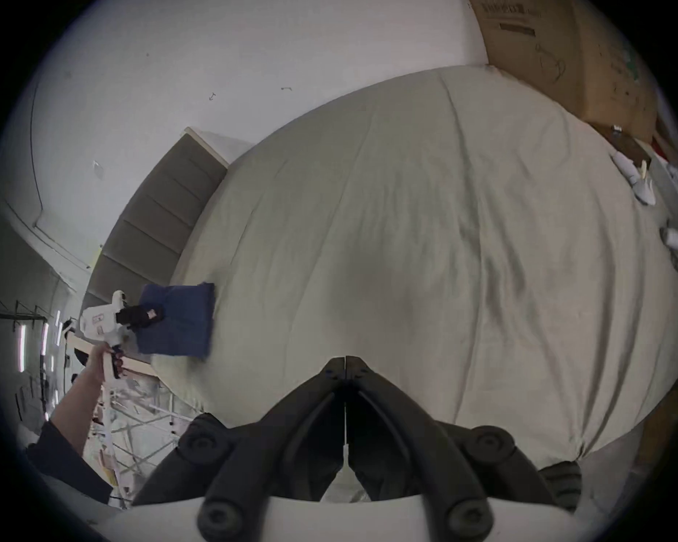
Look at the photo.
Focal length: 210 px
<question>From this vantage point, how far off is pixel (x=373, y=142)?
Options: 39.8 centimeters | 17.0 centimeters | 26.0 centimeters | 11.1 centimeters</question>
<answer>39.8 centimeters</answer>
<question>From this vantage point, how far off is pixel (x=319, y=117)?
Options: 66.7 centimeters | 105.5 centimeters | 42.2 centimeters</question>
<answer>66.7 centimeters</answer>
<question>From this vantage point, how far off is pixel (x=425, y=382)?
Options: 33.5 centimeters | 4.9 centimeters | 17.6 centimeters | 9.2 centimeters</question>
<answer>17.6 centimeters</answer>
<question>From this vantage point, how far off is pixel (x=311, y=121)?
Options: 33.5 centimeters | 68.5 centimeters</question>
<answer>68.5 centimeters</answer>
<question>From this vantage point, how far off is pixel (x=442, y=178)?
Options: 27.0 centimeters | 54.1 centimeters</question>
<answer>27.0 centimeters</answer>
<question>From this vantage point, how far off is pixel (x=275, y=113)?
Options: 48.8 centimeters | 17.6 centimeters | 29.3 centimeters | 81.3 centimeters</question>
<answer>81.3 centimeters</answer>
